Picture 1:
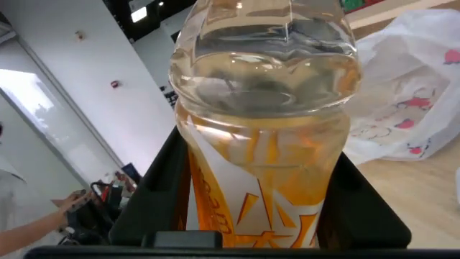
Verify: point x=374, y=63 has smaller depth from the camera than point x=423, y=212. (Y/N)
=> N.
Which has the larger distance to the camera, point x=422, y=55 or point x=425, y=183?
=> Seen from the camera, of point x=422, y=55 and point x=425, y=183 the further one is point x=422, y=55.
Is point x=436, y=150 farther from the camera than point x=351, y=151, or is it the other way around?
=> Of the pair point x=436, y=150 and point x=351, y=151, the one farther out is point x=351, y=151.
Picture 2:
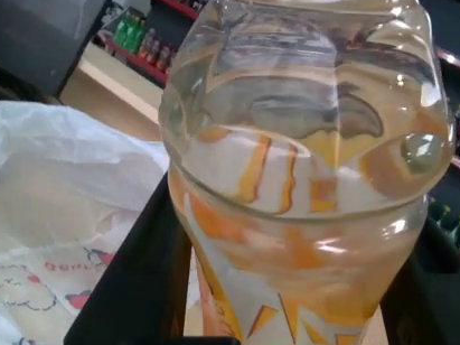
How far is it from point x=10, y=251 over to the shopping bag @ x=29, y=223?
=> Point x=10, y=251 and the shopping bag @ x=29, y=223 are 5.7 cm apart.
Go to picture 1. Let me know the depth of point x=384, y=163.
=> Point x=384, y=163 lies at roughly 39.6 cm from the camera.
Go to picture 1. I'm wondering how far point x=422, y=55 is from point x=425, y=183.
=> Straight-line distance, point x=425, y=183 to point x=422, y=55: 28.3 cm.
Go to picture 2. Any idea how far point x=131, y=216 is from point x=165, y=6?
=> The estimated distance from point x=165, y=6 to point x=131, y=216 is 194.6 cm.
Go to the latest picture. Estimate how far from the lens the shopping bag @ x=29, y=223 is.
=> The shopping bag @ x=29, y=223 sits 48.1 cm from the camera.
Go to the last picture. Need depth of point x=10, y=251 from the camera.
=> Point x=10, y=251 appears at a camera distance of 43.0 cm.
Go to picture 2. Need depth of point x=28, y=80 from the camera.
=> As far as I can tell, point x=28, y=80 is 64.1 cm from the camera.
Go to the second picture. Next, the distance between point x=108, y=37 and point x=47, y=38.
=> The segment joining point x=108, y=37 and point x=47, y=38 has a length of 165.5 cm.
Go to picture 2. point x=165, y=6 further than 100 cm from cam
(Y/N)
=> Y.
